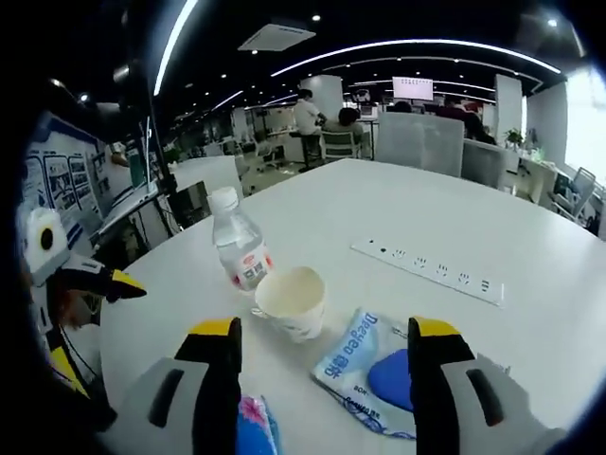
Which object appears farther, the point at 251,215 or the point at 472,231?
the point at 251,215

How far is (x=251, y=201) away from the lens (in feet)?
2.125

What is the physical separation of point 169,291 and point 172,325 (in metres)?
0.097

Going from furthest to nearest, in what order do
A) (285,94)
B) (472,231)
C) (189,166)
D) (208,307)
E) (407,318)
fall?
(285,94) → (189,166) → (472,231) → (208,307) → (407,318)

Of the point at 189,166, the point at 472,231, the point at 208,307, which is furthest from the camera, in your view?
the point at 189,166

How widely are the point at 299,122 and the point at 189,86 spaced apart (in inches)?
139.96

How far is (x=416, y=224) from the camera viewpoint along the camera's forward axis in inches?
16.79

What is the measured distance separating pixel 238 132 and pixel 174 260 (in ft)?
17.357

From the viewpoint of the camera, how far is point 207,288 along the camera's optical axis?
12.62 inches

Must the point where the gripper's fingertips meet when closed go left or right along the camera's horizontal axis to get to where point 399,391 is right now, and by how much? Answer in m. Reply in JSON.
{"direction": "right", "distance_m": 0.071}

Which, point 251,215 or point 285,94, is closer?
point 251,215

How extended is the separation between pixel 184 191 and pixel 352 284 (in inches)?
79.15

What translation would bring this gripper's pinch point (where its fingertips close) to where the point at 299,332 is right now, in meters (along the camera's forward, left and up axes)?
(0.071, 0.033, -0.054)

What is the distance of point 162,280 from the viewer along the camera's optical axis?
0.343 meters

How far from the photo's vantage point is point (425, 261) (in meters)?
0.324

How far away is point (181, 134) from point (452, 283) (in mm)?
5960

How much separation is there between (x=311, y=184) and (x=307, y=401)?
0.660 metres

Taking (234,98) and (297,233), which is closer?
(297,233)

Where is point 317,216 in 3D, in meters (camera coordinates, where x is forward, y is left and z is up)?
(0.502, 0.005, 0.038)

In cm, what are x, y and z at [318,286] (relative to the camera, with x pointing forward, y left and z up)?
(20.5, 0.1, -5.8)

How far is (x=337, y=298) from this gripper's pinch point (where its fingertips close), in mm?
165

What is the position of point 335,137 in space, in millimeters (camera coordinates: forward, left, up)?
(2520, -216, 1276)

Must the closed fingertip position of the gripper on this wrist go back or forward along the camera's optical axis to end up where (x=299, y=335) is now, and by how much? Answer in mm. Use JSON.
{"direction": "forward", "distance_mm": 77}

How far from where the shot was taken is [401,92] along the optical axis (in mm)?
2334

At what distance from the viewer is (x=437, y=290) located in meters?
0.265

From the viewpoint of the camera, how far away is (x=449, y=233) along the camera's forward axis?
0.381 metres

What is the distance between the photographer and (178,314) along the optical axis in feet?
0.878
